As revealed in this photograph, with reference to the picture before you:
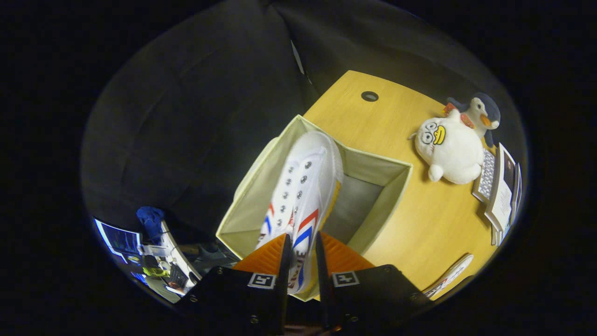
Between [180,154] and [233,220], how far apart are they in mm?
573

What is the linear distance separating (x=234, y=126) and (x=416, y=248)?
87.5cm

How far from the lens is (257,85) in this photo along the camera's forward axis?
0.606m

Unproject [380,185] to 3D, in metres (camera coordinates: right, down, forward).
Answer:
(0.169, 0.027, 0.303)

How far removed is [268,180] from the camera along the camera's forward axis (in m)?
0.243

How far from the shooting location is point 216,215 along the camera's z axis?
89.6 cm

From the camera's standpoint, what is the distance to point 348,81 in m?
0.463

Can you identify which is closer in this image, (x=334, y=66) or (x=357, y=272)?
(x=357, y=272)

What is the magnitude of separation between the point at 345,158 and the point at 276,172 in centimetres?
11.8

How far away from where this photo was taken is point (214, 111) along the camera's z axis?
54.5 cm

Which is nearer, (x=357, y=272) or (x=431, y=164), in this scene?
(x=357, y=272)

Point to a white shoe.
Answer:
[303,186]

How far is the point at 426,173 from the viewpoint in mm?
291

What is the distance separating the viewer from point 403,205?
29.1 centimetres

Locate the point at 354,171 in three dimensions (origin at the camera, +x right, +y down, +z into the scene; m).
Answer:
(0.102, -0.007, 0.293)

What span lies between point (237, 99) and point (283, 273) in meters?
0.756

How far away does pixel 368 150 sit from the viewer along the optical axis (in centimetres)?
36.1

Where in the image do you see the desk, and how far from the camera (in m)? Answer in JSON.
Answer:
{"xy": [419, 224], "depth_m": 0.260}

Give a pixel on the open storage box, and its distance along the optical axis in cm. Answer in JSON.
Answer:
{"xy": [373, 163], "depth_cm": 20.8}

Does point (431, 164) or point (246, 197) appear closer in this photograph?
point (246, 197)
